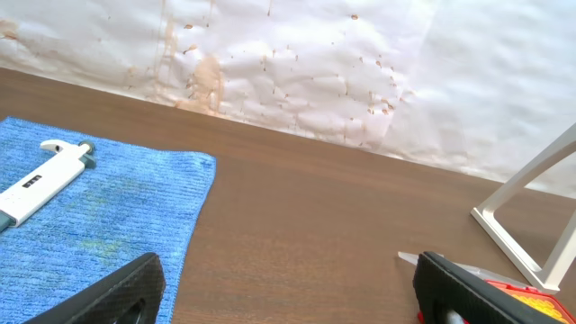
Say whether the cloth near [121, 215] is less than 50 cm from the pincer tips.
Yes
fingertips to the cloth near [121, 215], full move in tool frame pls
18.6 cm left / 11.7 cm down / 17.3 cm forward
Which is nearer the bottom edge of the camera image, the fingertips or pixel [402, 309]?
Pixel [402, 309]
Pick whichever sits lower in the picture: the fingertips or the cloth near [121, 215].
The fingertips
